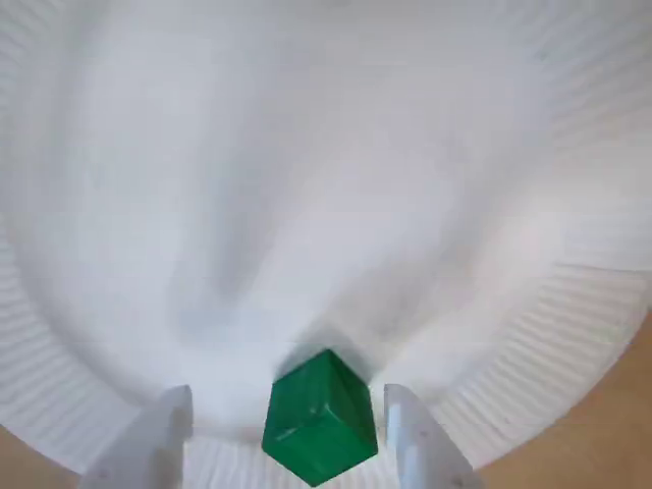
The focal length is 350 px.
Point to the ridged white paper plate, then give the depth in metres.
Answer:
(305, 153), 0.088 metres

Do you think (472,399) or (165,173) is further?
(472,399)

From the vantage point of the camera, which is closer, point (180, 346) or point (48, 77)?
point (48, 77)

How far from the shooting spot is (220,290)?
0.101m

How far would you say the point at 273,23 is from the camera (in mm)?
77

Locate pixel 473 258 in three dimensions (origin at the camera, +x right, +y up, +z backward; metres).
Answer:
(0.051, 0.003, -0.103)

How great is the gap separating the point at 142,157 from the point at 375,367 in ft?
0.301

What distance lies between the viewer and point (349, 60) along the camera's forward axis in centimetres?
8.1

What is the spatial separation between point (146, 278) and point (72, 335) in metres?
0.029

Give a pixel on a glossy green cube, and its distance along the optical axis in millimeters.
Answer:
(321, 416), 96 millimeters

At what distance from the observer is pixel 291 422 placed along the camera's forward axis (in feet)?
0.328

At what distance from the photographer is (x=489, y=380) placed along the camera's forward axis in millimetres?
120

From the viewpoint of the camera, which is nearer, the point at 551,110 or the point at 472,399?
the point at 551,110

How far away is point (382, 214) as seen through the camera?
9.5 cm

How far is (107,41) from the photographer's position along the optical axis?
0.076 meters

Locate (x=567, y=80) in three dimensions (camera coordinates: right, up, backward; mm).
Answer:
(65, 45, -85)

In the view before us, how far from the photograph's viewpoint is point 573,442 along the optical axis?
135mm

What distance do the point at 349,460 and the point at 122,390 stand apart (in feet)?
0.239

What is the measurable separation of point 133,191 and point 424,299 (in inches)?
3.39
